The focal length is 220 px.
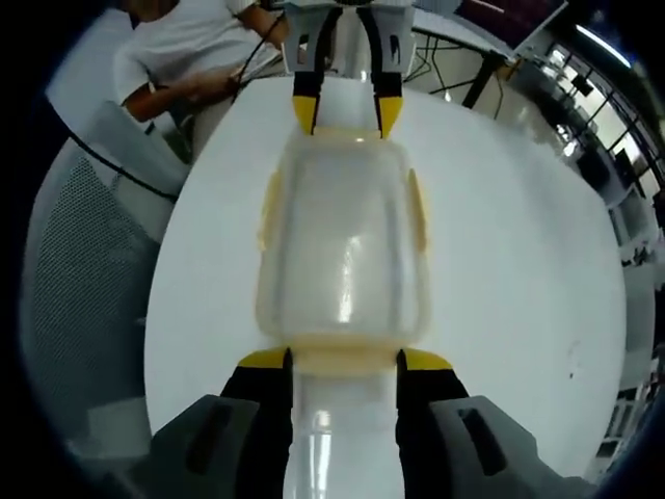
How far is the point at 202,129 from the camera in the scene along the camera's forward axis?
1.530ft

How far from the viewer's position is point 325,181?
0.224 m

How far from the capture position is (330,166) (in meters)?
0.231

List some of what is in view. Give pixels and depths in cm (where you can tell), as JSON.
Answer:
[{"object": "container", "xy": [341, 250], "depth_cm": 19.7}, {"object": "white shirt", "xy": [197, 47]}]

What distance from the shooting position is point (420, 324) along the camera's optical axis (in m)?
0.181

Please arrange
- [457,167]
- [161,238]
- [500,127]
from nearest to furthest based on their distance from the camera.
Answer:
[161,238] → [457,167] → [500,127]

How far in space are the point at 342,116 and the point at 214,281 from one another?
0.259 m

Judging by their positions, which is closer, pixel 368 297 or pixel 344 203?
pixel 368 297

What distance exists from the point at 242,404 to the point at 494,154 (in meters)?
0.416

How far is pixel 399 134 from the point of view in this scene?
25.8 cm

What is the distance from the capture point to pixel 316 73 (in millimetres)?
132

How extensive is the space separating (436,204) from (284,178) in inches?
6.65

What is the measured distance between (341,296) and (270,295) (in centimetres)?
6.0

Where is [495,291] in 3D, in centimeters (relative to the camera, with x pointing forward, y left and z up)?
(19.6, -16.8, -4.3)

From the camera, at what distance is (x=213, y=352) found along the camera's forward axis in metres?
0.160

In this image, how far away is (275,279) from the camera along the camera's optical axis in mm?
184

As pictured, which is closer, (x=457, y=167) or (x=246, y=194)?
(x=246, y=194)

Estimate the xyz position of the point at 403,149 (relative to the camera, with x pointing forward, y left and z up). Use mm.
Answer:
(248, -79, 130)
